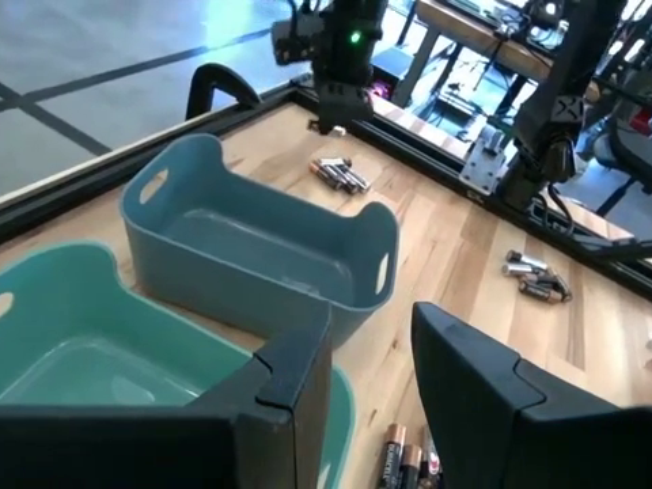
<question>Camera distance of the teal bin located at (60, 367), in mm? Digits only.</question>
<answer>284</answer>
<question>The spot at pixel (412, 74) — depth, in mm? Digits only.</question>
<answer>1929</answer>
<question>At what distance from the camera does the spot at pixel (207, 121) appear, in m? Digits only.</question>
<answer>0.539</answer>
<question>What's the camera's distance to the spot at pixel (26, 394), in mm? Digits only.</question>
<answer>265</answer>
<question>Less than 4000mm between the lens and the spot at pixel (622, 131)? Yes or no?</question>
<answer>yes</answer>
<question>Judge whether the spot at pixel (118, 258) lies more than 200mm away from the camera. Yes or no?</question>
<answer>yes</answer>
